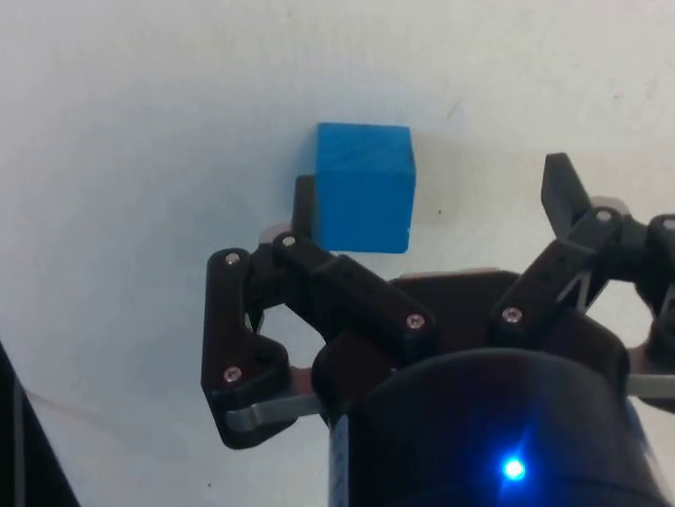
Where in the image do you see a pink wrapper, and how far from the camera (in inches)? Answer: not in view
